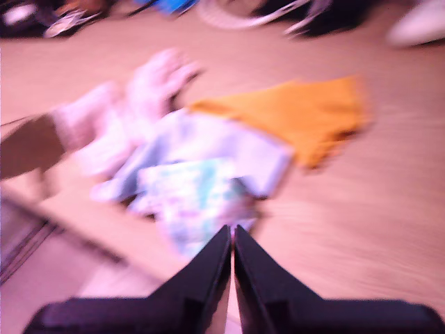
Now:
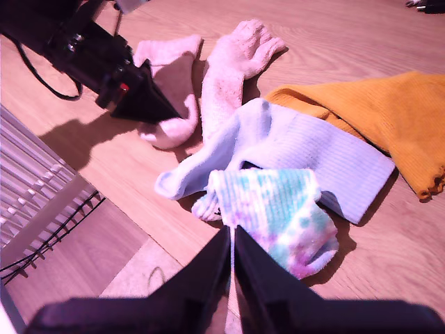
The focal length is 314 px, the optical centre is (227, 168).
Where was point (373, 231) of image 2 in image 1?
[282, 201]
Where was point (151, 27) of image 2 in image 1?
[67, 63]
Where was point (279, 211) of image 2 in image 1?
[207, 191]
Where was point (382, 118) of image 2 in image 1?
[276, 115]
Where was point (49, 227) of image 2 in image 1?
out of view
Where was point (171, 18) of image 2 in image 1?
[86, 54]
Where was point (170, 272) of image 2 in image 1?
hidden
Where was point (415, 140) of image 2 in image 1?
[301, 128]
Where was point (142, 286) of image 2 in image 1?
hidden
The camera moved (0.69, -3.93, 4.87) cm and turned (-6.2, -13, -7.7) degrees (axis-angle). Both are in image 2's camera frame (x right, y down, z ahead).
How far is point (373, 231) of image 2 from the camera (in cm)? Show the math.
Match in image 1: (282, 201)
Lens distortion: small
Corrected for the turn = (282, 201) rotated by (6.2, 13, 7.7) degrees = (356, 180)
Parallax in y = 180 - 231 = -51 px
Pixels from centre = 180 - 168 = 12 px
Depth = (focal length * move down - pixels from centre * move ahead) / parallax = (314 * (-3.93) - 12 * 4.87) / (-51) = (-1234.02 - 58.44) / (-51) = -1292.46 / (-51) = 25.3 cm
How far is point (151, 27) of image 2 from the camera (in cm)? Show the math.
Match in image 1: (67, 63)
Lens distortion: small
Corrected for the turn = (67, 63) rotated by (6.2, 13, 7.7) degrees = (160, 18)
Parallax in x = 160 - 151 = 9 px, too small to triangulate
Estimated depth ≈ 54.9 cm
